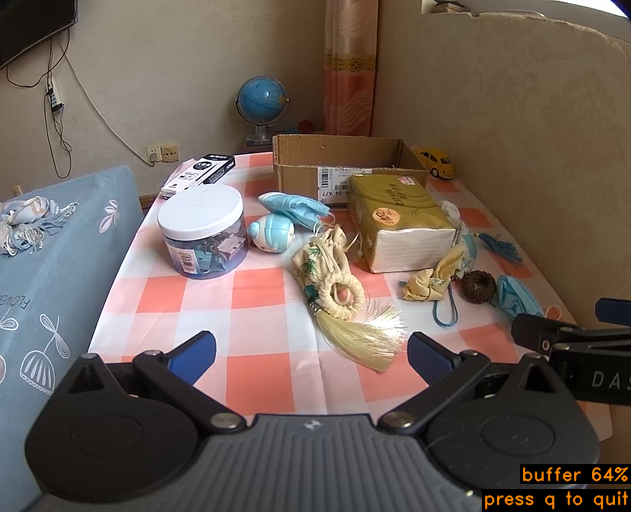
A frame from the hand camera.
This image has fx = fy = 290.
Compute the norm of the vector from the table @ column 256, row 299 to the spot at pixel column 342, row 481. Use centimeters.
26.1
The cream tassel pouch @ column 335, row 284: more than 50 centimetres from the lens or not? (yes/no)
no
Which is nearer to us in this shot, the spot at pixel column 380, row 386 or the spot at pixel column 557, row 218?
spot at pixel column 380, row 386
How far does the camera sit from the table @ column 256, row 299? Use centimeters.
29.6
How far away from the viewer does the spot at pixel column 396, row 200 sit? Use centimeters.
33.0
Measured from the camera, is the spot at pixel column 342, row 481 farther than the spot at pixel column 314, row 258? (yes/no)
no
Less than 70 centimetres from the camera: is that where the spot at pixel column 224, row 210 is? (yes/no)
yes
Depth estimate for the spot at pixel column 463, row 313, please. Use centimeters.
28.1
